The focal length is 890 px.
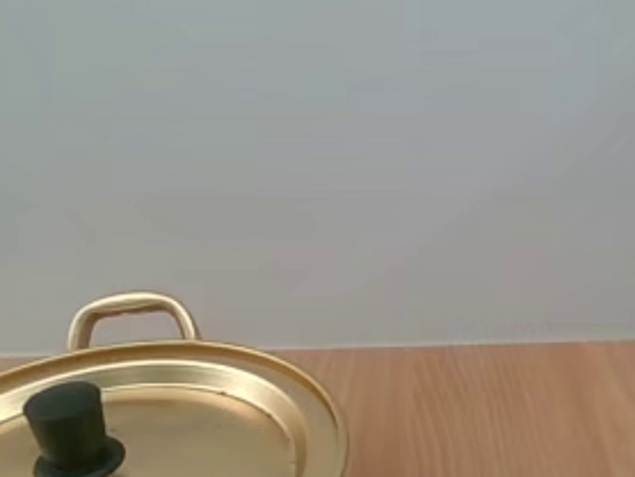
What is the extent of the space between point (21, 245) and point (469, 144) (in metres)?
0.250

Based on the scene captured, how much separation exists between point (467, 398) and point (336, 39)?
0.186 m

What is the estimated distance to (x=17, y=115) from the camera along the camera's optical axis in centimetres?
47.9

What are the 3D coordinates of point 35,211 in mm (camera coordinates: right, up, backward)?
(-149, 13, -500)

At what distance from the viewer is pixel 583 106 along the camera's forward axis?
0.438m

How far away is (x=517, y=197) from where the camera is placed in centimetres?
46.0

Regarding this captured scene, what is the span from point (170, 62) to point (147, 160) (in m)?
0.053

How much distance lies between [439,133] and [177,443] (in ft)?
0.738

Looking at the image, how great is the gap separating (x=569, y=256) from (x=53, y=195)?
276 millimetres

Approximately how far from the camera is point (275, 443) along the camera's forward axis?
0.300 m

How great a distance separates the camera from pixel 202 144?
1.551ft

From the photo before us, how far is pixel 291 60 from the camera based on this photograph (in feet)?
1.475

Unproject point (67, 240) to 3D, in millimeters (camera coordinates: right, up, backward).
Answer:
(-135, -3, -505)

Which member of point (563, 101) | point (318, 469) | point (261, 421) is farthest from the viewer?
point (563, 101)

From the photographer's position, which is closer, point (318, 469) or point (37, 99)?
point (318, 469)

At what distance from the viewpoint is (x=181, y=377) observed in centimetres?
34.5

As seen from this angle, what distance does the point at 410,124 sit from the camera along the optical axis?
45.4cm

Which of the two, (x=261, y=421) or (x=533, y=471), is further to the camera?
(x=533, y=471)

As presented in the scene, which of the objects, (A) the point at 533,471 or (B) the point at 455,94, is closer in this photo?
(A) the point at 533,471

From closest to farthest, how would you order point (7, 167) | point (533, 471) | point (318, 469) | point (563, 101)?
point (318, 469)
point (533, 471)
point (563, 101)
point (7, 167)

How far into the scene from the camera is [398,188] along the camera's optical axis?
46.8 cm

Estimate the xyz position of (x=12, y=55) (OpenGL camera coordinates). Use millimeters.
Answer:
(-147, 88, -468)

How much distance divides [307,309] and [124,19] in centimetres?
17.4
